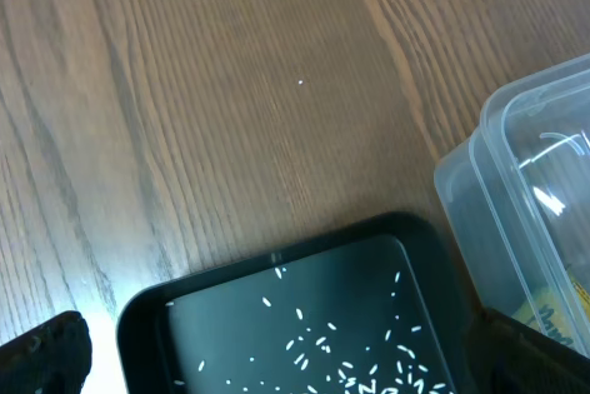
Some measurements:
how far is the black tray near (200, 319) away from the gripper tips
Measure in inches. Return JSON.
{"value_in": 6.9}

